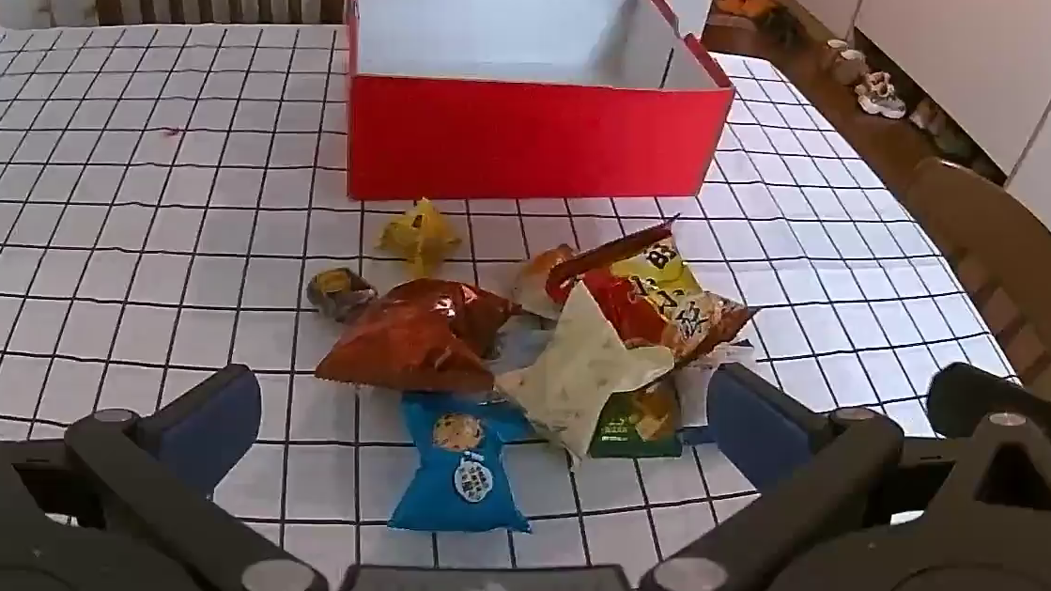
the small yellow packet located at (416, 235) range from camera ... 44 cm
the small yellow packet located at (416, 235)_width ... 4 cm
